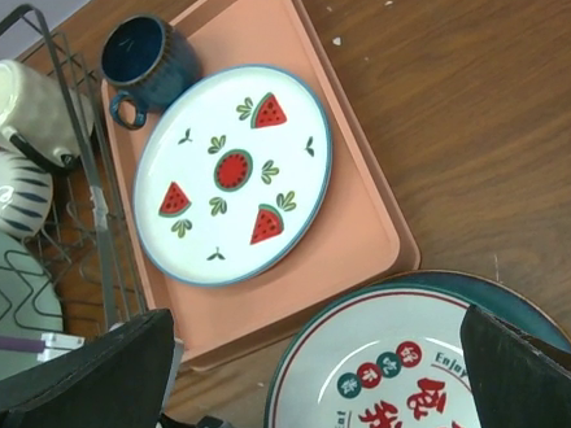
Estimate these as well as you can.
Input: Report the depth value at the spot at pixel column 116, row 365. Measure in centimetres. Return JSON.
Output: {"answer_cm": 11}
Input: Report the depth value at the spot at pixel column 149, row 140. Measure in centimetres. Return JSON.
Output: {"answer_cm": 51}
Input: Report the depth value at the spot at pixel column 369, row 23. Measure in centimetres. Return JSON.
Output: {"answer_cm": 48}
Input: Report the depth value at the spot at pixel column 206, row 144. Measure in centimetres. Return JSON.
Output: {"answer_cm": 49}
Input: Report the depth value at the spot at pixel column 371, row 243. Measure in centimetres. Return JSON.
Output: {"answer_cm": 39}
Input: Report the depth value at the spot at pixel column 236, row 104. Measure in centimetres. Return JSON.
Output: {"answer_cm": 49}
